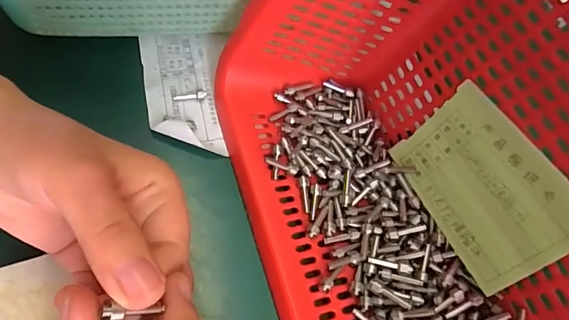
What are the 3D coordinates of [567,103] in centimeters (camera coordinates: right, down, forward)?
(13.2, -2.8, 21.8)

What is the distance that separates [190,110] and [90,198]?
155 millimetres

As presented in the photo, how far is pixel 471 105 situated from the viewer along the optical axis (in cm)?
25.2

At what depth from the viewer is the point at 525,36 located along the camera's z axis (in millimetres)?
228

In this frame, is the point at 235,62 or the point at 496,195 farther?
the point at 235,62

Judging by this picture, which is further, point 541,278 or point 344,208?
point 344,208

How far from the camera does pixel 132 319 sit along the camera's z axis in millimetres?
145

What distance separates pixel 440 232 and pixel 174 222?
6.08 inches

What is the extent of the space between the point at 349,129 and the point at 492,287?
118 mm

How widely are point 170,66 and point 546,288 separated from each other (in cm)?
25.7

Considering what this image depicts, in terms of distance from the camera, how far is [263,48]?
270 millimetres

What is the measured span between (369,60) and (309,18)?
0.199 feet

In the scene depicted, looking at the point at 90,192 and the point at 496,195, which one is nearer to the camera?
the point at 90,192

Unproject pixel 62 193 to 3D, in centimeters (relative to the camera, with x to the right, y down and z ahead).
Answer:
(-7.6, 1.1, 14.2)

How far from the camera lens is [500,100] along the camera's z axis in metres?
0.241

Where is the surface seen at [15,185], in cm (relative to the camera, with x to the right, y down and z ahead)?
(-10.5, 1.0, 15.9)

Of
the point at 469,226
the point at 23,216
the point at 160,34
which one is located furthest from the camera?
the point at 160,34

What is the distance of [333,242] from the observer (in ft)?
0.855

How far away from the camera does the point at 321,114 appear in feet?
0.970

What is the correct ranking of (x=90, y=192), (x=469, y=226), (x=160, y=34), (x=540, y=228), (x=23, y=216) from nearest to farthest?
(x=90, y=192)
(x=23, y=216)
(x=540, y=228)
(x=469, y=226)
(x=160, y=34)

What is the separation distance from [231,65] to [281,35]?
3.8cm

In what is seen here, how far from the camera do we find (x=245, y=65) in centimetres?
27.5

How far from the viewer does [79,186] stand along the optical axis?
14.4 cm
